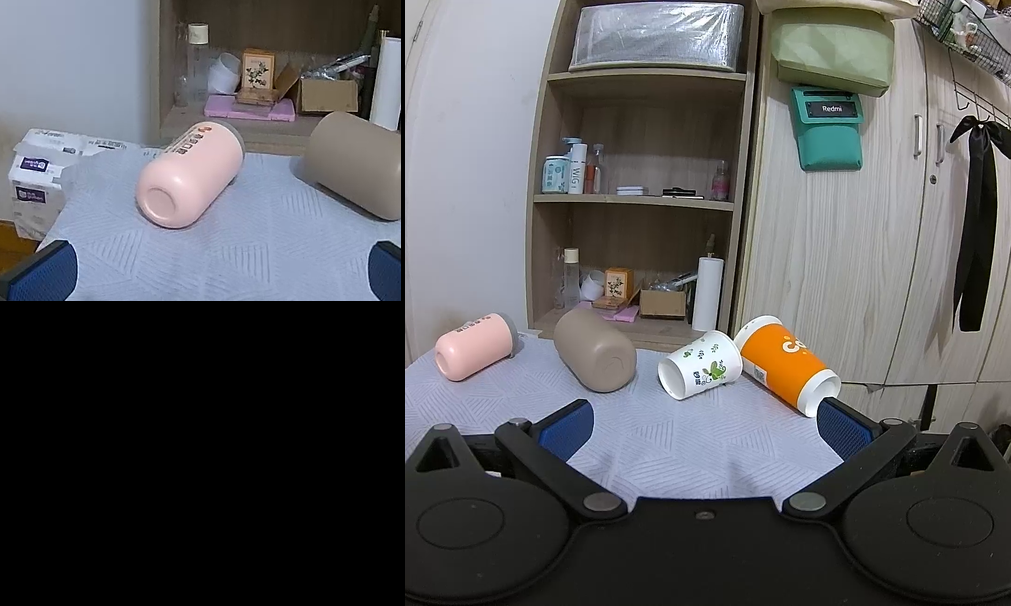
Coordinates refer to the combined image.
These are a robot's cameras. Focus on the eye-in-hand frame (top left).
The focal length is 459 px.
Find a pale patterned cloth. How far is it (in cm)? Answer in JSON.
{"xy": [261, 269], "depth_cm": 33.0}
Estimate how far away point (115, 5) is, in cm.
110.7
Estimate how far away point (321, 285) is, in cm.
31.5
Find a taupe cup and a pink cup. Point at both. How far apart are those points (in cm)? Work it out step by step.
Taupe cup: at (368, 165), depth ≈ 38.4 cm
Pink cup: at (189, 173), depth ≈ 36.1 cm
Gap across the image ≈ 15.4 cm
Depth gap = 38.4 − 36.1 = 2.3 cm
Straight-line distance = √(gap across the image² + depth gap²) = √(15.4² + 2.3²) = 15.6 cm
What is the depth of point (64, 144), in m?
0.988
